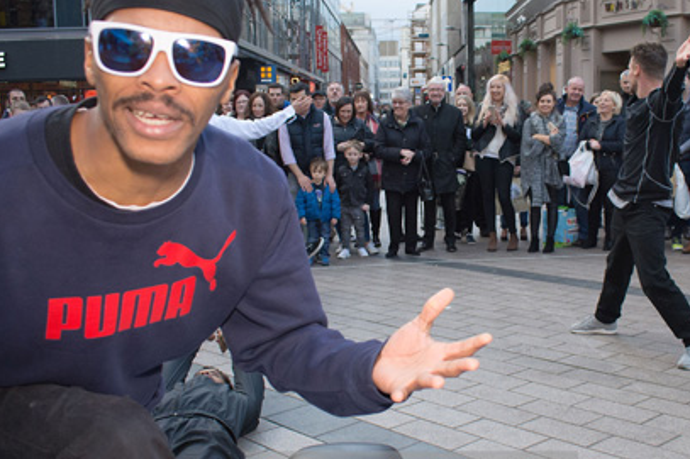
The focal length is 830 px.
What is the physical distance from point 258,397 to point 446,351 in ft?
8.09

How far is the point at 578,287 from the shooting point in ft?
26.0

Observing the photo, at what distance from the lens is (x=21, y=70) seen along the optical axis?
909 inches

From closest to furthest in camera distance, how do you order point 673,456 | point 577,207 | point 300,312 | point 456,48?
point 300,312 < point 673,456 < point 577,207 < point 456,48

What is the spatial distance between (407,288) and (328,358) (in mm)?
6311

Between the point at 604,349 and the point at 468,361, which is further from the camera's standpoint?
the point at 604,349

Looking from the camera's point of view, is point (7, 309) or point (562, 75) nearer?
point (7, 309)

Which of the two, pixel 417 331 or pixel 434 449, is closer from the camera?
pixel 417 331

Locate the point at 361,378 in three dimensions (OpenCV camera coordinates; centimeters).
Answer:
(4, 34, 187)

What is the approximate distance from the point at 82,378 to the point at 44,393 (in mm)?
146

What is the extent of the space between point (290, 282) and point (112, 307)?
0.46m

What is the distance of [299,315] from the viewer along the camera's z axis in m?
2.08

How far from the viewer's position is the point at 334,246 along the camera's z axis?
11.9 metres

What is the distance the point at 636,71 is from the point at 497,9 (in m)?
38.7

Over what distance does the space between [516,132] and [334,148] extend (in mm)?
2323

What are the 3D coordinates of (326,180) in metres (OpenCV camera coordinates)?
(-0.22, -0.60, 10.22)

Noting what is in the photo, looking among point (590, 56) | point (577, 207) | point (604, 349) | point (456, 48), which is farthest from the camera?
point (456, 48)

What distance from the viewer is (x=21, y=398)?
5.56 feet

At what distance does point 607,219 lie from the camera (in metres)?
10.5

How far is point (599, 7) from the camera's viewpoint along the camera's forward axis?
2078 centimetres

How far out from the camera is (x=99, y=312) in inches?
70.5

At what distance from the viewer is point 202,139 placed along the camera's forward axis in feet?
6.84

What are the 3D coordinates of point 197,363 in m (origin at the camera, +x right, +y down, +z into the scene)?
(-0.97, 0.89, 5.57)
